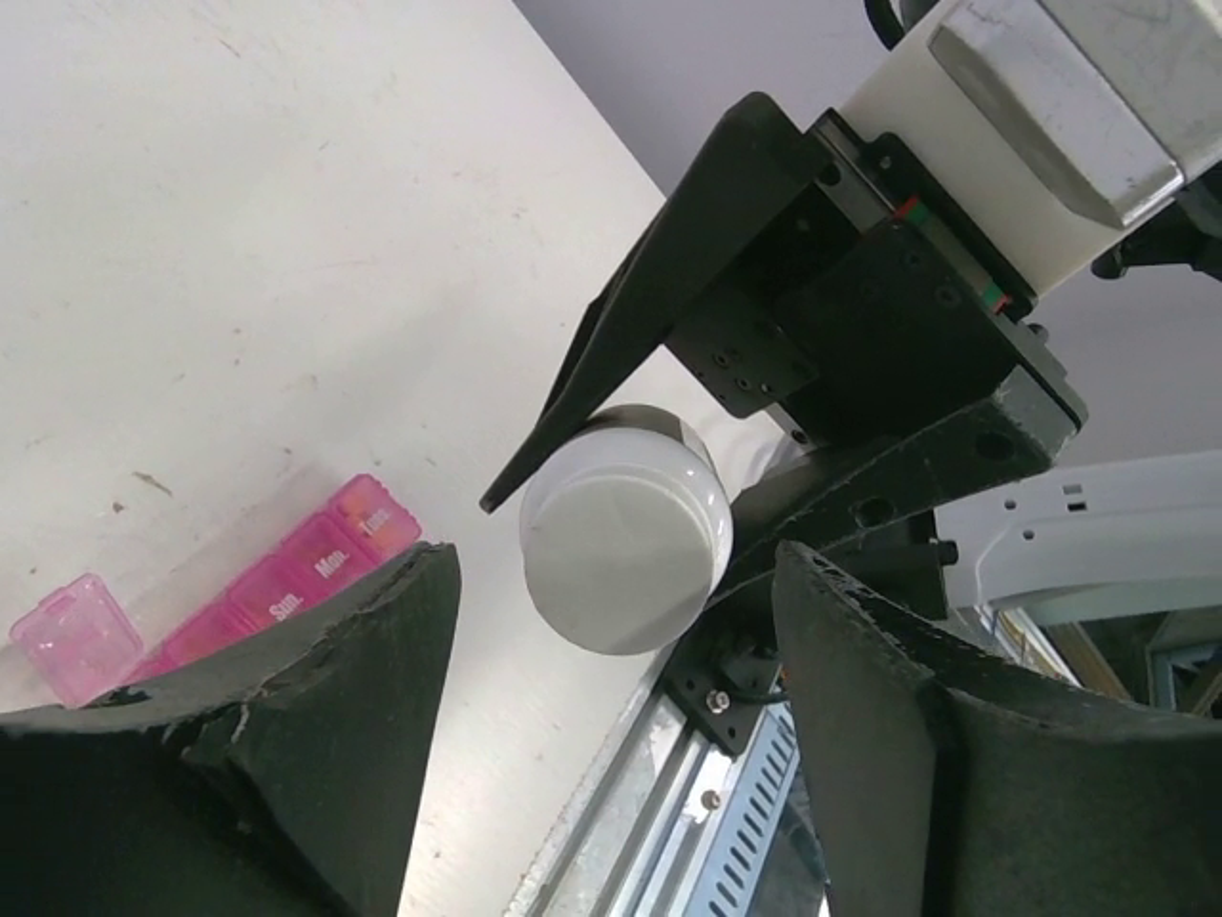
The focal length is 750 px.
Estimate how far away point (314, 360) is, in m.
0.368
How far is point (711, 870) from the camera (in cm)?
40.1
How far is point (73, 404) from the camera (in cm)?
29.1
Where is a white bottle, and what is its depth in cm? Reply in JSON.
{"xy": [625, 511], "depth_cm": 15.1}
